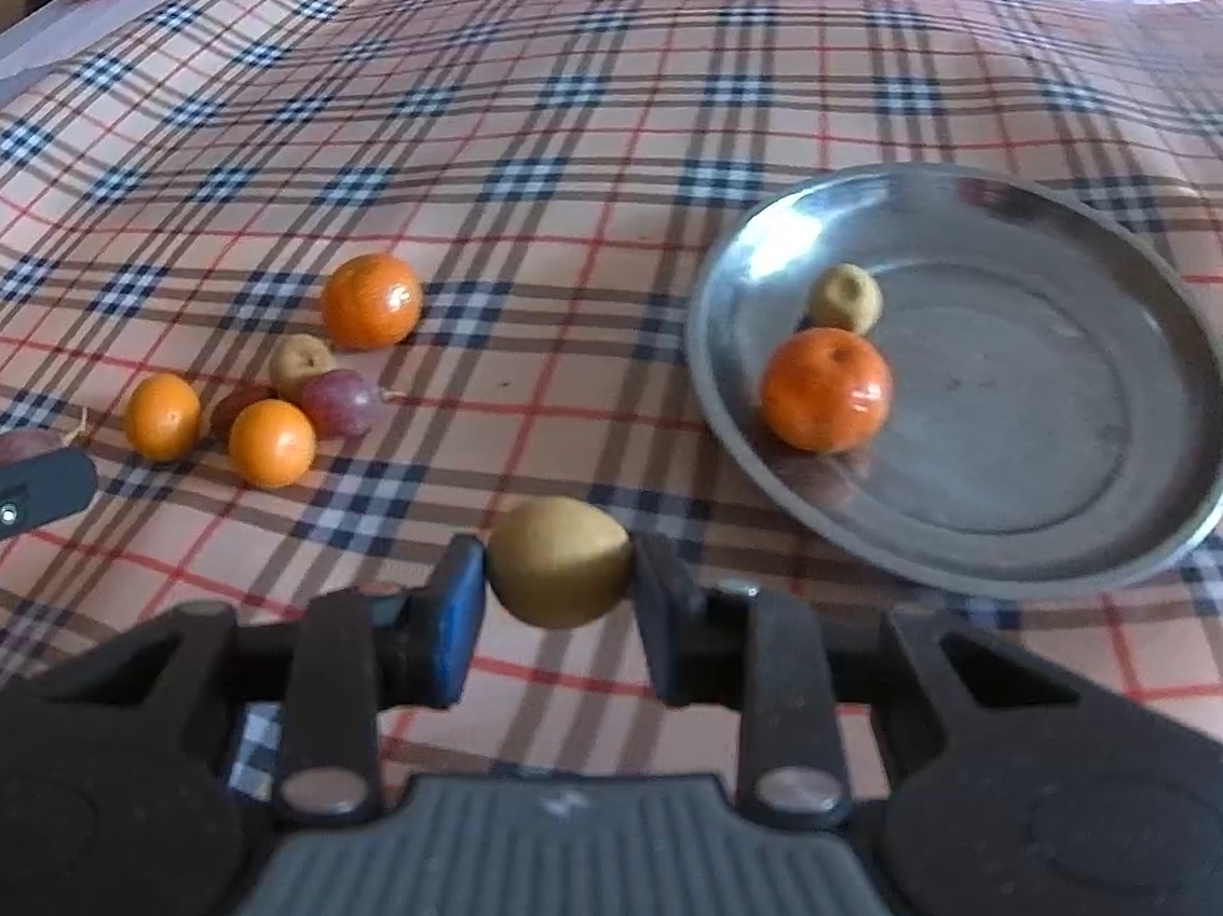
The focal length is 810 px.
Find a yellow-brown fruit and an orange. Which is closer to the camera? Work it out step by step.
Yellow-brown fruit: pixel (561, 562), depth ~ 13.0 cm
Orange: pixel (826, 390), depth ~ 24.3 cm
Compare the depths: 13.0 < 24.3
Closer: yellow-brown fruit
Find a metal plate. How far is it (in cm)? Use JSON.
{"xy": [1110, 517], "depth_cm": 22.0}
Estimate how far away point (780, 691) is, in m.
0.07
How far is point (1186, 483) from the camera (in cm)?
20.9
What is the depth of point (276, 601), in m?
0.24
